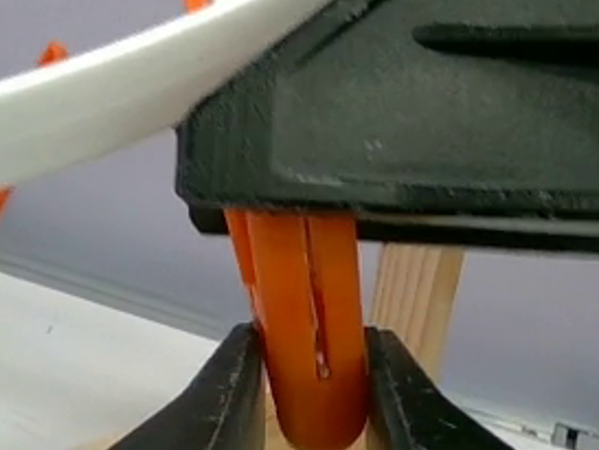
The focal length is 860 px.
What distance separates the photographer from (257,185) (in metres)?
0.113

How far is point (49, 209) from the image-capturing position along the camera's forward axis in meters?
0.827

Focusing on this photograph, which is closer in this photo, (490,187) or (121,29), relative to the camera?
(490,187)

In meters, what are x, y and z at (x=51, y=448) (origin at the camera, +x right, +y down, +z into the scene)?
(-0.177, 0.160, 0.614)

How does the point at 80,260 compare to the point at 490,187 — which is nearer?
the point at 490,187

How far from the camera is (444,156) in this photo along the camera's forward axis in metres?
0.113

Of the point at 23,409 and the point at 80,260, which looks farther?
the point at 80,260

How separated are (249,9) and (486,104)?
34mm

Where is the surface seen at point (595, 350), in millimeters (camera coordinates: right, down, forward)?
(244, 103, 691)

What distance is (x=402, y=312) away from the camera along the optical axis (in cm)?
46.2

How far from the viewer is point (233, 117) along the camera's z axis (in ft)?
0.373

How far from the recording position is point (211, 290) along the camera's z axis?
0.795 metres

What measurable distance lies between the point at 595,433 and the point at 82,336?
0.437 metres

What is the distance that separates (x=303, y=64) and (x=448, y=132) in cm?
2.1

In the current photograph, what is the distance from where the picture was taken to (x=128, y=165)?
0.766m

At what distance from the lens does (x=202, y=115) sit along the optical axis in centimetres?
11.4

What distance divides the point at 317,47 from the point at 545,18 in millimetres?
31

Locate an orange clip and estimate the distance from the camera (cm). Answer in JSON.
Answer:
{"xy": [321, 385], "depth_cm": 13.1}
